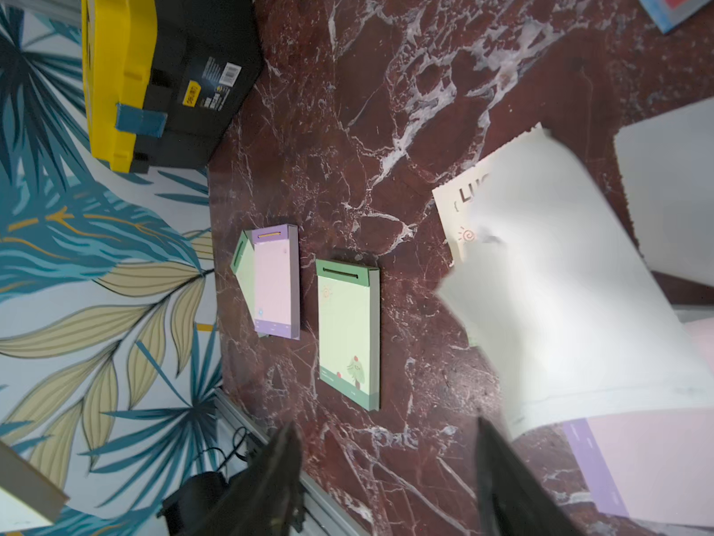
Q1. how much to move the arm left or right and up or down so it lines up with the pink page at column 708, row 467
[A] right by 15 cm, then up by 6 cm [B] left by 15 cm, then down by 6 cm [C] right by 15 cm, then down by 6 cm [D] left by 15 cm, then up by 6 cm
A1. C

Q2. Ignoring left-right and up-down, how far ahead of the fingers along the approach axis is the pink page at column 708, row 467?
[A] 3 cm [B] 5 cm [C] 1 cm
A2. A

